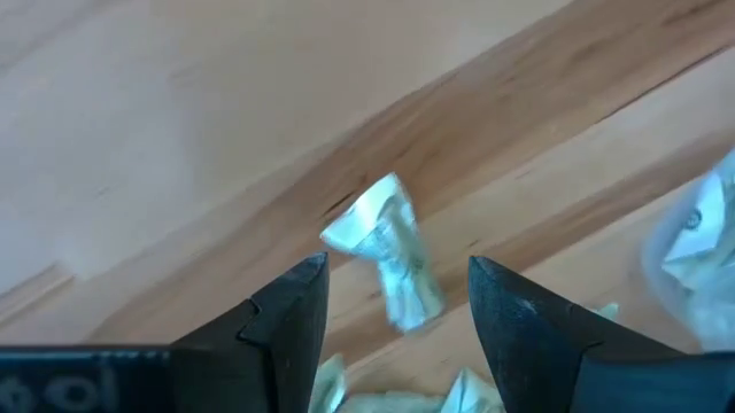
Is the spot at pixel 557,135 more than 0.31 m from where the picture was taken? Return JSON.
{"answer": false}
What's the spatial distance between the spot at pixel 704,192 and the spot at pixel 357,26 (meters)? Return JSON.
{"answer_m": 0.157}
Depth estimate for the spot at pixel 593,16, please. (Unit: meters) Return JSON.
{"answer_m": 0.125}
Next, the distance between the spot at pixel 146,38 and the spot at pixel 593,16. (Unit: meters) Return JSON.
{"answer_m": 0.144}
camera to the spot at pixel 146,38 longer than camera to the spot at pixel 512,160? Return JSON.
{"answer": false}
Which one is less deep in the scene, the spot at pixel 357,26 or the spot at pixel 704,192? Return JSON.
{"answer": "spot at pixel 357,26"}
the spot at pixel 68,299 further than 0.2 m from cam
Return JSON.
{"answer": false}
